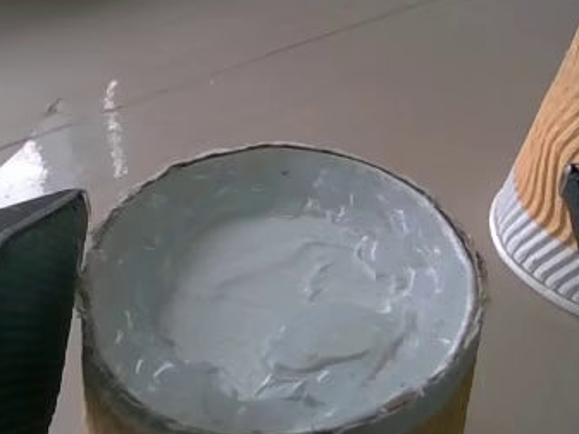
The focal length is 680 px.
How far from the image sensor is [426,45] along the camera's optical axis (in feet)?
0.972

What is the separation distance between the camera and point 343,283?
8.9 centimetres

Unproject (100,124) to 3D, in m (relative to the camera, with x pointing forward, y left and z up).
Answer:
(0.241, 0.068, 0.033)

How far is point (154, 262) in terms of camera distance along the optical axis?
0.307 ft

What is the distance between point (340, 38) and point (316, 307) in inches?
9.06

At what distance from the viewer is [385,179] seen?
0.101 m

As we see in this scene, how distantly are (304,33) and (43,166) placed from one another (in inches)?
5.25

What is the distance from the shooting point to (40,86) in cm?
25.6

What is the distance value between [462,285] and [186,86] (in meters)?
0.195

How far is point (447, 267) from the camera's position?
8.9 centimetres

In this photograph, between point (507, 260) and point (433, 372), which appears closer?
point (433, 372)

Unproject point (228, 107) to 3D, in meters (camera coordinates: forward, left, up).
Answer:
(0.252, 0.023, 0.041)

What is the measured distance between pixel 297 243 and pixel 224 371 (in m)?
0.022

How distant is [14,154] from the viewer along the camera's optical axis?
0.225 meters

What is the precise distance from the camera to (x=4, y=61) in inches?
10.55

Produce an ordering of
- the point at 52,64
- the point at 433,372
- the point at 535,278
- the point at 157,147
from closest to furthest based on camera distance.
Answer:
the point at 433,372 → the point at 535,278 → the point at 157,147 → the point at 52,64

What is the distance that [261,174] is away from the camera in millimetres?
104

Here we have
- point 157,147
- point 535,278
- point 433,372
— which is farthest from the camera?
point 157,147

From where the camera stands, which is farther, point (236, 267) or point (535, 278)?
point (535, 278)

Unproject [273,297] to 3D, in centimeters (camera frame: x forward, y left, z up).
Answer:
(8.8, 0.2, -1.0)

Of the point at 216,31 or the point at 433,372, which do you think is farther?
the point at 216,31

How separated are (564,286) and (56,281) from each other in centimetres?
15.0

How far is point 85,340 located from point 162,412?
16 millimetres
